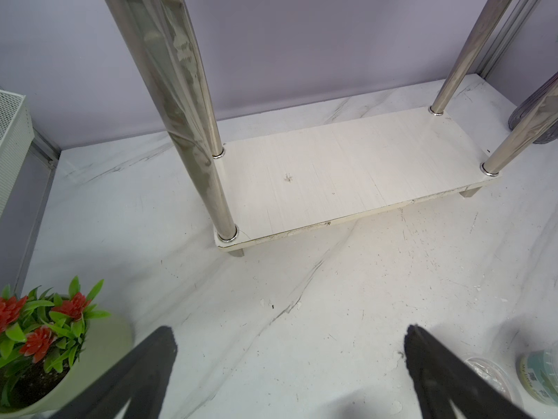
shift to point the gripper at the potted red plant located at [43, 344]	left 23.2 centimetres, then down 11.8 centimetres
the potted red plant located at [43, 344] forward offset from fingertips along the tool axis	7.9 centimetres
